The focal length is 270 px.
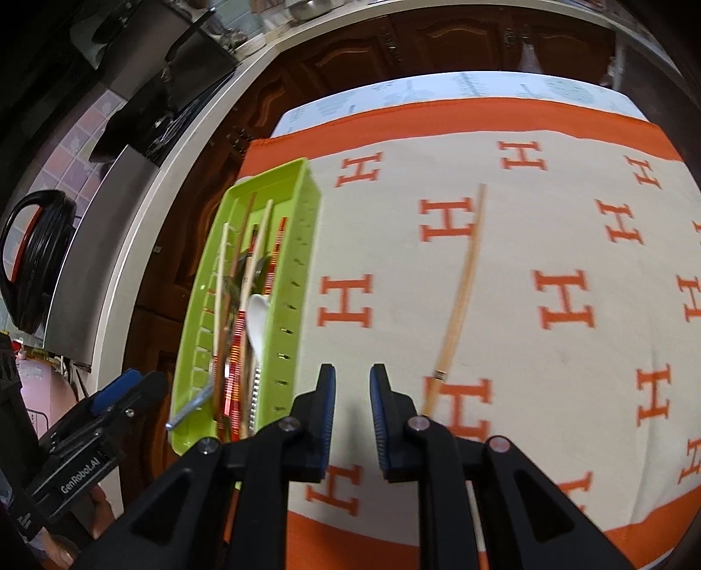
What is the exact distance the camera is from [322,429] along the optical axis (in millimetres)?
77

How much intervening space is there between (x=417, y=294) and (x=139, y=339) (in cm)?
38.2

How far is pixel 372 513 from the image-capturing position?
15.2 cm

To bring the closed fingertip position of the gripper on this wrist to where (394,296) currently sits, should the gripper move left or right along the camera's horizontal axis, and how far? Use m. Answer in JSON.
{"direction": "right", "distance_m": 0.032}

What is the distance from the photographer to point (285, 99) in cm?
60.7

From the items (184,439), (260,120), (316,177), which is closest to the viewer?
(184,439)

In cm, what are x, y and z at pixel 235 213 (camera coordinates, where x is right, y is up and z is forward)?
(-14.1, 10.8, 29.1)

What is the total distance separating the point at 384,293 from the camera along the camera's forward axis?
0.686ft

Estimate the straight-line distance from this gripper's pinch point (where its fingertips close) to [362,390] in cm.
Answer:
6.7

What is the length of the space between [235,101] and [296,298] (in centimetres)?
51.7

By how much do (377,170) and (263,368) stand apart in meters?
0.219

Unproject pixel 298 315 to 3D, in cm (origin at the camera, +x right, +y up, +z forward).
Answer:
(-4.5, -1.1, 22.4)

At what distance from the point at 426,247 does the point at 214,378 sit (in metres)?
0.232

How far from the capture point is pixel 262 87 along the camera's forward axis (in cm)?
51.6

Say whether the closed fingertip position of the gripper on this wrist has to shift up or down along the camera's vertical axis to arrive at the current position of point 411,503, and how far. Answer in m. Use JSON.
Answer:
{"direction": "down", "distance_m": 0.103}

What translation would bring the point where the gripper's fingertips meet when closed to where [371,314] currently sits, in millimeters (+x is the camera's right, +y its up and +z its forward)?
(14, 27, 78)

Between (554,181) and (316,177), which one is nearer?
(554,181)

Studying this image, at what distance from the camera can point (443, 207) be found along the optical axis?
21.3cm

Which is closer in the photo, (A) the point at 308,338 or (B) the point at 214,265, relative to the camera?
(A) the point at 308,338

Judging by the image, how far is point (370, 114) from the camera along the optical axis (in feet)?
0.976

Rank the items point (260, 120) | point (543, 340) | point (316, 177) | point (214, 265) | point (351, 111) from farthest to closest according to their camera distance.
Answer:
point (260, 120), point (351, 111), point (316, 177), point (214, 265), point (543, 340)

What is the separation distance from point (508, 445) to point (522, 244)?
0.167 meters

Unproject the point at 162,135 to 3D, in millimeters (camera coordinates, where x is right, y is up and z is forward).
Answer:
(-469, 415, 443)

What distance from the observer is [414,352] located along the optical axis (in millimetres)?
185

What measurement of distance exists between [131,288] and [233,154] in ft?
1.150

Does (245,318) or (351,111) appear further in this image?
(351,111)

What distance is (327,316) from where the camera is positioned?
8.74 inches
